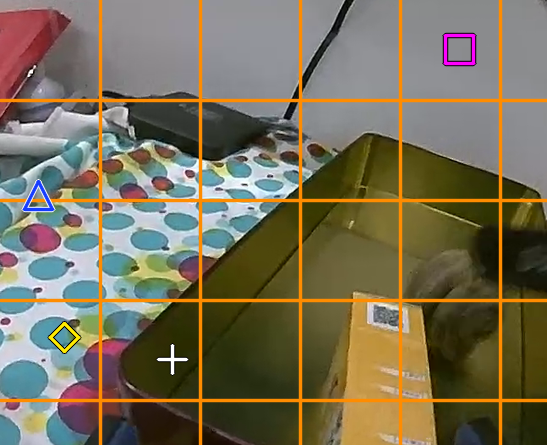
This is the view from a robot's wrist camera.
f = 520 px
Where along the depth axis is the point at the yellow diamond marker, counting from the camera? 23.6 centimetres.
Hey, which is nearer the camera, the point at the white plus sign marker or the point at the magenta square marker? The point at the white plus sign marker.
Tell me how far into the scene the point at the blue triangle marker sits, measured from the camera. 36.2 centimetres.
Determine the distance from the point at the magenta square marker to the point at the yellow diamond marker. 42.7 centimetres.
